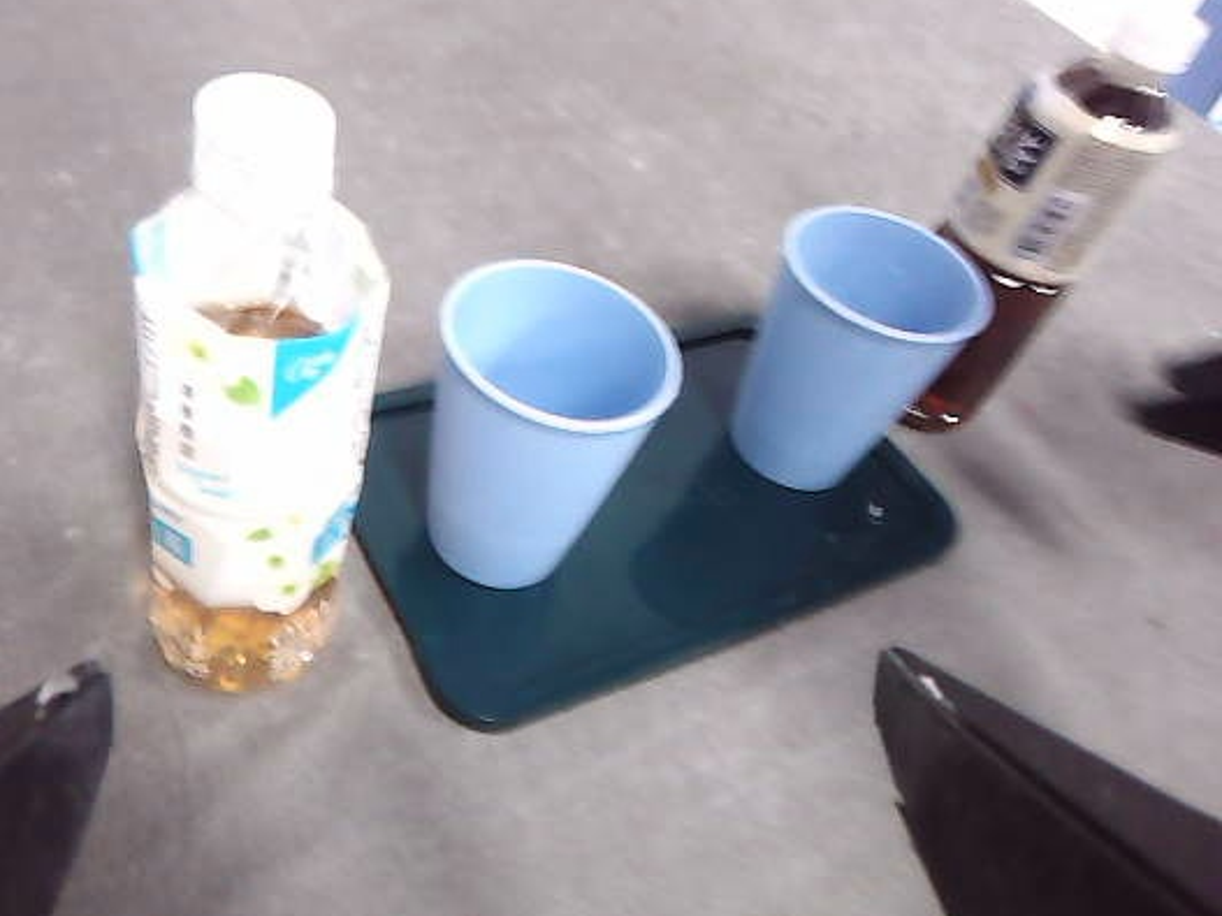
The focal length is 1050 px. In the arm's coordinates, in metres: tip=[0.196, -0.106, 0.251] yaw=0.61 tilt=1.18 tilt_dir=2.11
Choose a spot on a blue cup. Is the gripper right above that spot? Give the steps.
Blue cup: at (559, 374)
Spot straight below the gripper: below the picture
Offset right in the picture ≈ 0.049 m
Offset up in the picture ≈ 0.241 m
Picture right, in the arm's axes = (cos(yaw), sin(yaw)) = (cos(0.61), sin(0.61)) = (0.820, 0.573)
Picture up, in the arm's axes = (-sin(yaw), cos(yaw)) = (-0.573, 0.820)
Move = offset right · picture right + offset up · picture up = 0.049 · (0.820, 0.573) + 0.241 · (-0.573, 0.820) = (-0.098, 0.226) m
Goal = tip + move = (0.196, -0.106) + (-0.098, 0.226) = (0.098, 0.120) m
Distance to move = √((-0.098)² + 0.226²) = 0.246 m
Lined up (within 0.02 m)? 0.246 ≥ 0.02, so no
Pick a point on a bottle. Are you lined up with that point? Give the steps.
Bottle: at (260, 279)
Spot straight below the gripper: below the picture
Offset right in the picture ≈ -0.051 m
Offset up in the picture ≈ 0.144 m
Picture right, in the arm's axes = (cos(yaw), sin(yaw)) = (cos(0.61), sin(0.61)) = (0.820, 0.573)
Picture up, in the arm's axes = (-sin(yaw), cos(yaw)) = (-0.573, 0.820)
Move = offset right · picture right + offset up · picture up = -0.051 · (0.820, 0.573) + 0.144 · (-0.573, 0.820) = (-0.124, 0.089) m
Goal = tip + move = (0.196, -0.106) + (-0.124, 0.089) = (0.072, -0.017) m
Distance to move = √((-0.124)² + 0.089²) = 0.153 m
Lined up (within 0.02 m)? 0.153 ≥ 0.02, so no
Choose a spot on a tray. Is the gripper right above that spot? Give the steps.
Tray: at (699, 557)
Spot straight below the gripper: below the picture
Offset right in the picture ≈ 0.121 m
Offset up in the picture ≈ 0.218 m
Picture right, in the arm's axes = (cos(yaw), sin(yaw)) = (cos(0.61), sin(0.61)) = (0.820, 0.573)
Picture up, in the arm's axes = (-sin(yaw), cos(yaw)) = (-0.573, 0.820)
Move = offset right · picture right + offset up · picture up = 0.121 · (0.820, 0.573) + 0.218 · (-0.573, 0.820) = (-0.026, 0.248) m
Goal = tip + move = (0.196, -0.106) + (-0.026, 0.248) = (0.170, 0.142) m
Distance to move = √((-0.026)² + 0.248²) = 0.249 m
Lined up (within 0.02 m)? 0.249 ≥ 0.02, so no
